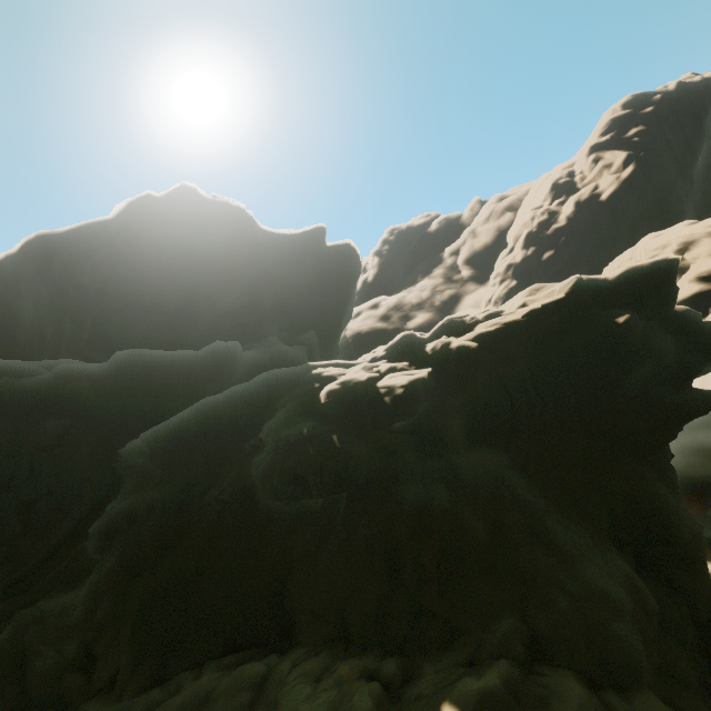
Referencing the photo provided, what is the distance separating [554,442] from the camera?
15.0 meters

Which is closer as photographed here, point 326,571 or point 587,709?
point 587,709

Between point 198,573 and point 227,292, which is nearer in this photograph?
point 198,573

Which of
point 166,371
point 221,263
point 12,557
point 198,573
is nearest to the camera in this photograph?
point 198,573

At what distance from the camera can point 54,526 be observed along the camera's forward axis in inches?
583

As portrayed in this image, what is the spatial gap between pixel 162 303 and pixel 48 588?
81.3 feet

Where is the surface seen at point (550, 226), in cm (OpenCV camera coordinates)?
(3130, -2077, 5706)

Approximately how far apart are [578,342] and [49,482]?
2268 cm

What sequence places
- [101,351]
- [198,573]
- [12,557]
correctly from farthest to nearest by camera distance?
[101,351] → [12,557] → [198,573]

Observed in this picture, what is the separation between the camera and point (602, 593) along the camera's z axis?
10086mm

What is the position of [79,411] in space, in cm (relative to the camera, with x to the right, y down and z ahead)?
(-1283, 261, 1652)

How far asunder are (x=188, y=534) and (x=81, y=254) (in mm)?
31558

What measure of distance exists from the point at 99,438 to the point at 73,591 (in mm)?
6250

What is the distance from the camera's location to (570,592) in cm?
1018

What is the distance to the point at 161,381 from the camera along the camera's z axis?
814 inches

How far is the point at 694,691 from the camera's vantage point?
1078 centimetres

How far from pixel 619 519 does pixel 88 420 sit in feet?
74.4

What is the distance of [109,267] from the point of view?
105 feet

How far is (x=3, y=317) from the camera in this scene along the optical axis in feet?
113

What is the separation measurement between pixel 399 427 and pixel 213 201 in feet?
121

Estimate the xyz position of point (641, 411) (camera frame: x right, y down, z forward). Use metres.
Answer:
(11.70, 2.29, 14.54)

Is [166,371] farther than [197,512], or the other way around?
[166,371]

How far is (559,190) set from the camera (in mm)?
59281
